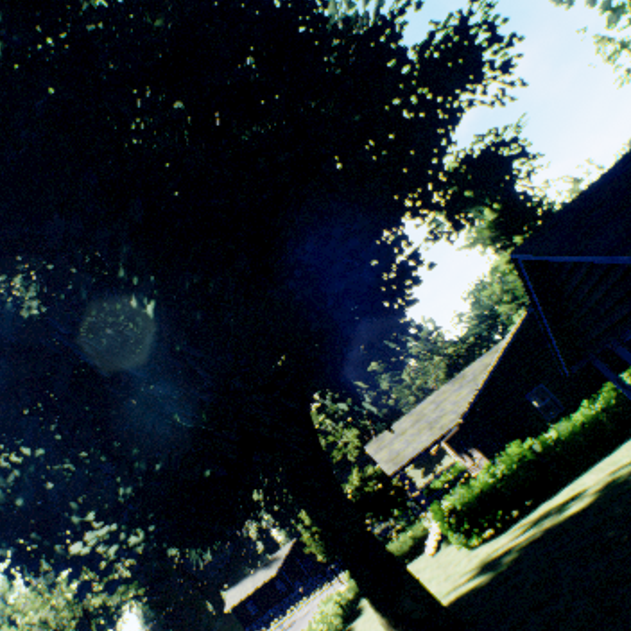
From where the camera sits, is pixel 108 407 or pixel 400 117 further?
pixel 400 117

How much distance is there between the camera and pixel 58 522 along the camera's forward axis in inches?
557

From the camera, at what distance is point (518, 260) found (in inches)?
436

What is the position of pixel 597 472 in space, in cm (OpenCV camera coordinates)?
(1023, 591, 2267)

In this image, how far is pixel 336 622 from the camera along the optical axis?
1098 inches

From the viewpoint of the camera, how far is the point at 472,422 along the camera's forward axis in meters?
33.5

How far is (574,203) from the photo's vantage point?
10.6 metres

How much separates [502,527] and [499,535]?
1001 millimetres

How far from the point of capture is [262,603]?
7728cm

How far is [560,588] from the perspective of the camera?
13.7 metres

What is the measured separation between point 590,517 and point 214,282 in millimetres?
13987

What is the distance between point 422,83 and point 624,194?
47.9 feet

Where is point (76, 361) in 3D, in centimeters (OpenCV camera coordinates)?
(-436, 84, 984)

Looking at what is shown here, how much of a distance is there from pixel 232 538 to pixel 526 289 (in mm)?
7769

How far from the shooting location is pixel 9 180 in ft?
35.2

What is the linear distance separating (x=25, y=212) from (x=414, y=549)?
31.6 m

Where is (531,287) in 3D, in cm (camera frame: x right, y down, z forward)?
(404, -49, 1181)

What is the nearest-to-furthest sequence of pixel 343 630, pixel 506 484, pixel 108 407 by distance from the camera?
pixel 108 407
pixel 506 484
pixel 343 630

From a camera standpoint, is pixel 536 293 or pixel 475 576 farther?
pixel 475 576

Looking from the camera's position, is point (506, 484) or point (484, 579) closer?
point (484, 579)

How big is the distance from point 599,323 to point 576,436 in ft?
50.2

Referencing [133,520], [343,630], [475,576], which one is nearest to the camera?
[133,520]

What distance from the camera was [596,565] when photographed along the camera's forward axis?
44.7ft
